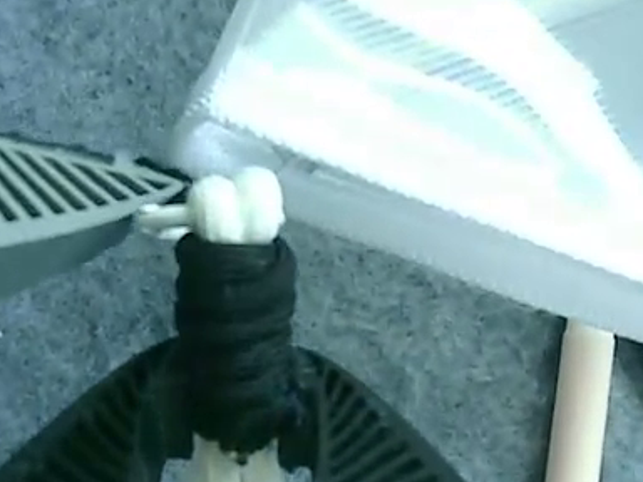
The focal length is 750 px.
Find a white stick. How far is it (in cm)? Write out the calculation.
Location: (578, 430)
Opposite edges: (546, 470), (599, 475)
Size in pixels = sqrt((599 - 546)**2 + (475 - 470)**2) = 53 px
Actual size ~ 1.2 cm
Distance from the camera = focal length * actual size / size in pixels = 750 * 1.2 / 53 = 17.0 cm
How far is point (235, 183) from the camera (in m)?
0.107
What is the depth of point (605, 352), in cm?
18.5
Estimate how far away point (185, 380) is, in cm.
11.4
